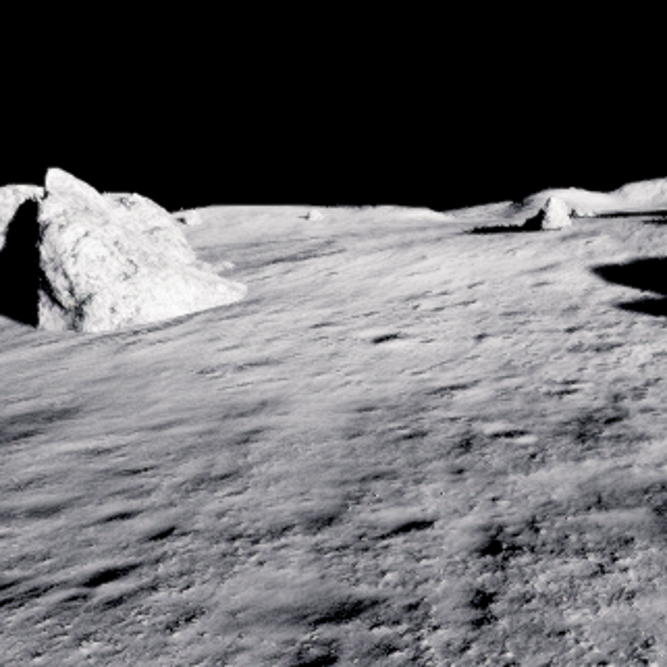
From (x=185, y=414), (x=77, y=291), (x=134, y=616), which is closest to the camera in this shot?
(x=134, y=616)

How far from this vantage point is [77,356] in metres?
22.7

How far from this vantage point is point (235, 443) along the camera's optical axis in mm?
12964

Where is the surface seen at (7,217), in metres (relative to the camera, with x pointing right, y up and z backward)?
(-19.03, 6.75, -36.71)

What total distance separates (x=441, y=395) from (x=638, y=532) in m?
7.35

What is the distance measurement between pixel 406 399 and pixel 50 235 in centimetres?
1868

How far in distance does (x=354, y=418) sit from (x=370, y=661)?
8.28m

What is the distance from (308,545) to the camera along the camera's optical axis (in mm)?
8647

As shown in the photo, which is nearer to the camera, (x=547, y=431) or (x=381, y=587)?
(x=381, y=587)

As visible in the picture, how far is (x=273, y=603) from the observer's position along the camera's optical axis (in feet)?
23.8

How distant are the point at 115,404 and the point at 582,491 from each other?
1077 cm

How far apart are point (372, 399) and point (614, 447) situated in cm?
532

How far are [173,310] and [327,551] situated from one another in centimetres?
2069

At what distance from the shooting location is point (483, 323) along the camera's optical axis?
23.4 meters

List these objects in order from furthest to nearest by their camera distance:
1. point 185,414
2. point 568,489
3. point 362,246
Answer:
point 362,246, point 185,414, point 568,489

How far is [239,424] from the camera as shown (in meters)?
14.2

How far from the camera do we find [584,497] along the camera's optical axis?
1017cm

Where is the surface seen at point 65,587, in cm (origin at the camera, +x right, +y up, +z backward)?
(-301, -277, -767)

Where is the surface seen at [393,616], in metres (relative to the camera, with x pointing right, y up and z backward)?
(0.54, -2.67, -6.97)

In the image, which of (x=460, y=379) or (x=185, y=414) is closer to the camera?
(x=185, y=414)

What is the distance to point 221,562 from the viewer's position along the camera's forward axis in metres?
8.20

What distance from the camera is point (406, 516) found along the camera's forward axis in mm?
9560

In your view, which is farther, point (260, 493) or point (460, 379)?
point (460, 379)
